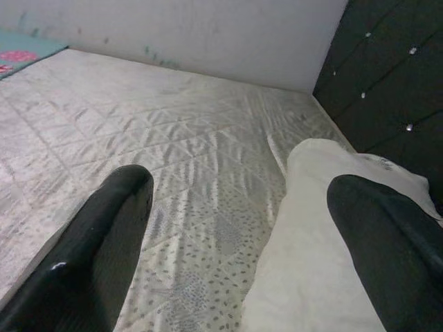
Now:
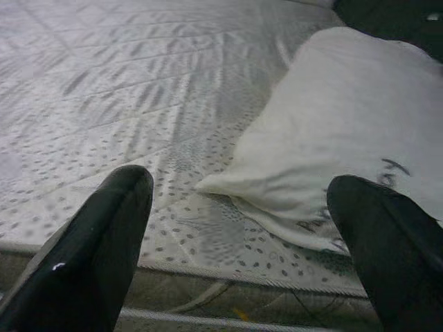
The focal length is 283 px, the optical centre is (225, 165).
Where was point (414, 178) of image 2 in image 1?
out of view
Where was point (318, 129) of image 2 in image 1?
[328, 309]
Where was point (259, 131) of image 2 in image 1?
[267, 300]
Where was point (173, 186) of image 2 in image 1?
out of view
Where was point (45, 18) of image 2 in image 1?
[43, 129]
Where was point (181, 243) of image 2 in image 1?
out of view
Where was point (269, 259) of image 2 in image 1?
out of view
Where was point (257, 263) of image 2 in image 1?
out of view
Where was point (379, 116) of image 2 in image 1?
hidden
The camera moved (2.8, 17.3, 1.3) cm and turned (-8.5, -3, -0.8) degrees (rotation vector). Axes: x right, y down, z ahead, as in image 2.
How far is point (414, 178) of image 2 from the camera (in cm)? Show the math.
Same point in image 1: out of view, so can't triangulate
Depth by eye ≈ 30.9 cm
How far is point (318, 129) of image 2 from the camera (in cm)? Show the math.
Same point in image 1: (328, 309)
Lens distortion: small
Without the rotation = (328, 309) rotated by (8.5, 3, 0.8) degrees = (337, 263)
Parallax in y = 263 − 129 = 134 px
Pixels from centre = 263 − 165 = 98 px
Depth = (focal length × move down − pixels from centre × move ahead) / parallax = (283 × 17.3 − 98 × 1.3) / 134 = (4895.9 − 127.4) / 134 = 4768.5 / 134 = 35.6 cm
